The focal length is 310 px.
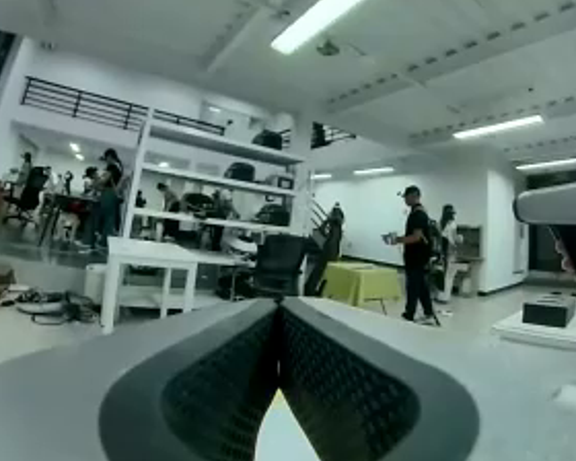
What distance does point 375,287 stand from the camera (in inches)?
139.27

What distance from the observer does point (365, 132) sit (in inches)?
191.97

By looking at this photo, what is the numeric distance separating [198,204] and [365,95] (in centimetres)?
260.8

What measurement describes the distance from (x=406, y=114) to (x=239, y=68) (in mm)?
2739

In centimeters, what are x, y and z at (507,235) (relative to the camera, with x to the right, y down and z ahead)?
(439.4, 31.0, 570.2)

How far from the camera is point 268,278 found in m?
2.887

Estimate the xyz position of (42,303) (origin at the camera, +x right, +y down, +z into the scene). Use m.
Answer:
(-2.079, 0.744, 2.349)

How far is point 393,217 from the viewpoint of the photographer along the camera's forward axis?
627.5cm

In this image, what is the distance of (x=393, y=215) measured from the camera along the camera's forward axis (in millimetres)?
6276

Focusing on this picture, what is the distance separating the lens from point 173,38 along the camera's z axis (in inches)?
115.82

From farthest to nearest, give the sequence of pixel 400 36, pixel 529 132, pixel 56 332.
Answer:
1. pixel 529 132
2. pixel 400 36
3. pixel 56 332

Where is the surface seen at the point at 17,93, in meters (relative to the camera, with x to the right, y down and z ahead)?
(-6.342, -2.757, 5.347)

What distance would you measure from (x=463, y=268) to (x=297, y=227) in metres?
3.399

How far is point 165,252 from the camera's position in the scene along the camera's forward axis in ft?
7.439

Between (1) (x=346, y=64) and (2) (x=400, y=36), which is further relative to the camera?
(1) (x=346, y=64)

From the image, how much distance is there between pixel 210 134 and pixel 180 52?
1305 millimetres

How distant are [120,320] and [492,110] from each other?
5427mm

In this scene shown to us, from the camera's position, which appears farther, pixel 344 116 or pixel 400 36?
pixel 344 116

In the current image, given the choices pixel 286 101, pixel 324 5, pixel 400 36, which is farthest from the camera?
pixel 286 101

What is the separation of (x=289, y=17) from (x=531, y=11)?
224.9 cm

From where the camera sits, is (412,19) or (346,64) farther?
(346,64)

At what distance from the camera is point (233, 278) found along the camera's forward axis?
3245 mm

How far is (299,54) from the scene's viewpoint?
3.138 metres
